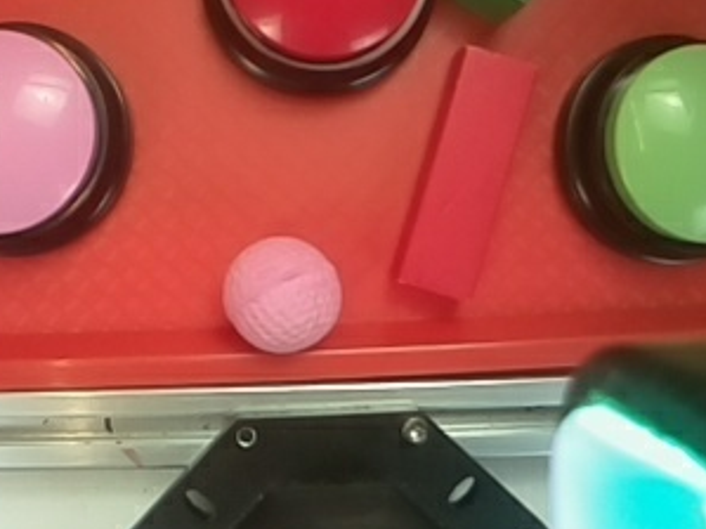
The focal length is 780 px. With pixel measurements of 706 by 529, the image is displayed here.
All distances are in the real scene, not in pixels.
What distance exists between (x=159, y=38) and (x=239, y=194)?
6.7cm

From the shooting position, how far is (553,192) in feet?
0.99

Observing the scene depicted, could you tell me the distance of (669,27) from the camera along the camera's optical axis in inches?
12.15

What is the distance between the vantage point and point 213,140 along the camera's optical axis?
0.943 feet

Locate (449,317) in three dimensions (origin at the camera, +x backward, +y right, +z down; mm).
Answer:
(-298, 36, 20)

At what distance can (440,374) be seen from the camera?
0.29 meters

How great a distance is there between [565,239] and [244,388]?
13.2cm

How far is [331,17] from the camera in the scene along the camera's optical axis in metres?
0.26

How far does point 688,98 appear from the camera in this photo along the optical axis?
279mm

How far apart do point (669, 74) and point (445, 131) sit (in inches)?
3.17

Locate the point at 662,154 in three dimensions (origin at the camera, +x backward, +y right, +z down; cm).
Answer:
(-27.8, 10.8, -3.8)

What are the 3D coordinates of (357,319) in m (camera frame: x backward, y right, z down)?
(-0.295, 0.002, 0.021)

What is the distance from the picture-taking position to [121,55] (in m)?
0.28

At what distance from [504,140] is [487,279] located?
52mm

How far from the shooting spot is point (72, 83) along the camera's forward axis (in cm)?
24.8

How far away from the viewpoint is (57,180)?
0.25m

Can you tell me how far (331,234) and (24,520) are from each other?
155mm

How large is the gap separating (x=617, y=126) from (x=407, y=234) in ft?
0.27
